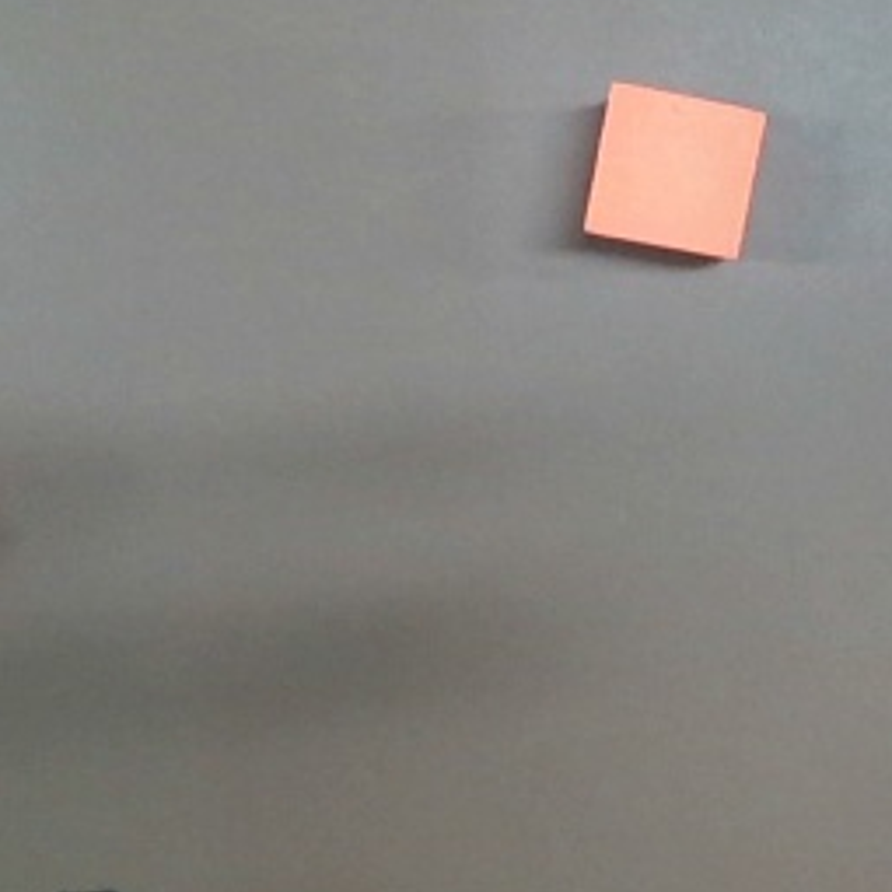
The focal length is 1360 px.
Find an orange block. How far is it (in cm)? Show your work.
Pixel: (676, 159)
Opposite edges: (600, 157), (751, 187)
Size in the image = sqrt((751 - 600)^2 + (187 - 157)^2) = 154 px
True size ≈ 6.1 cm
Distance from the camera = focal length * true size / size in the image = 1360 * 6.1 / 154 = 53.9 cm
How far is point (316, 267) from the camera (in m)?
0.60
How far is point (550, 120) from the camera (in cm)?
58.8
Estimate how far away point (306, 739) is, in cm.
62.4
